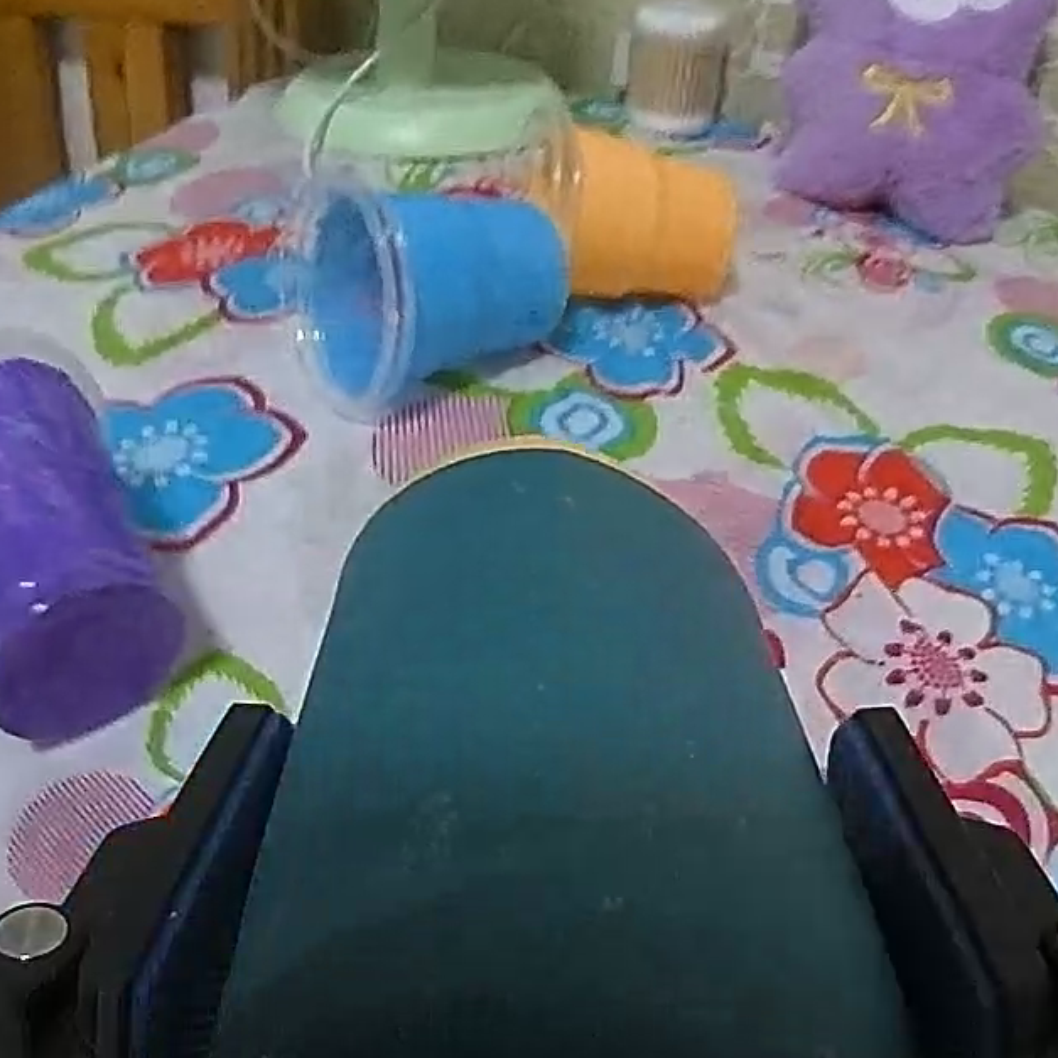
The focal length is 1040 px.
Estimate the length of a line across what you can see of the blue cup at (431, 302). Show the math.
Real span ≈ 9.4 cm
Edges: (301, 298), (564, 308)
Span in pixels = √((564 - 301)² + (308 - 298)²) = 263 px
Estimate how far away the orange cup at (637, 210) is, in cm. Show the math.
Real span ≈ 5.7 cm
Edges: (621, 296), (649, 150)
Span in pixels = √((649 - 621)² + (296 - 150)²) = 149 px
Distance from the camera = focal length · real span / span in pixels = 1040 · 5.7 / 149 = 39.8 cm
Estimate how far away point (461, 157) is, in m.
0.540
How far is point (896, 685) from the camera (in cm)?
26.0
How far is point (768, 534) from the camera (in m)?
0.306
